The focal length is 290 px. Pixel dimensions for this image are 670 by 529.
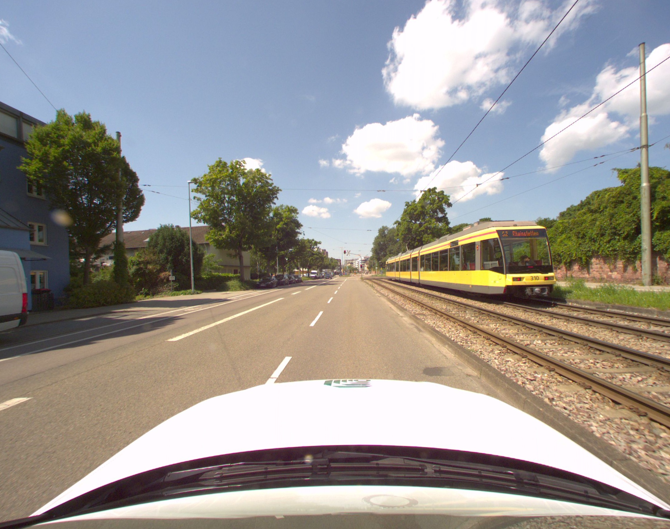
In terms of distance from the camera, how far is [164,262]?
2725 centimetres

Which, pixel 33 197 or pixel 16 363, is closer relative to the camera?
pixel 16 363

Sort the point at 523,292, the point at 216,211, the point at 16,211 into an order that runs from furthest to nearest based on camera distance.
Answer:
the point at 216,211 → the point at 16,211 → the point at 523,292

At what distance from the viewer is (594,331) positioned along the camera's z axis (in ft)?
20.5

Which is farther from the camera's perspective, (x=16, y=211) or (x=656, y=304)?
(x=16, y=211)

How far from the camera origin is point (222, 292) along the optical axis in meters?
29.4

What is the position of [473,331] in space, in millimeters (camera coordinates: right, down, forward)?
(3275, 1578, 6663)

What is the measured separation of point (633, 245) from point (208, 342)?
65.9ft

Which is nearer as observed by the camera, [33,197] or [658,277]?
[658,277]

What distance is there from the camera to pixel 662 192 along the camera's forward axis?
13553mm

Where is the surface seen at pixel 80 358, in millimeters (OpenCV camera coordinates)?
(-4931, 1798, 5699)

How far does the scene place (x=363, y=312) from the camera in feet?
34.6

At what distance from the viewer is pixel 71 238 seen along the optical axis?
56.3 ft

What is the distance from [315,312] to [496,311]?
6.40 m

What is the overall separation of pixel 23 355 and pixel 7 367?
1.53 meters

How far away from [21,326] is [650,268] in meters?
25.0

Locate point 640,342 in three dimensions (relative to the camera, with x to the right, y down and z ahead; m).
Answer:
(5.84, 1.46, 5.27)

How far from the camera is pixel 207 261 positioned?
35.9 m

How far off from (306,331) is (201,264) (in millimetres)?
28017

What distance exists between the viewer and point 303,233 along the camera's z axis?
47737 millimetres

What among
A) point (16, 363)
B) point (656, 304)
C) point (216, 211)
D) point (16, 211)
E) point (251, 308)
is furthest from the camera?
point (216, 211)

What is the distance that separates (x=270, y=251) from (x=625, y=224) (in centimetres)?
3996

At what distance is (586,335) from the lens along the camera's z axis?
17.3 feet
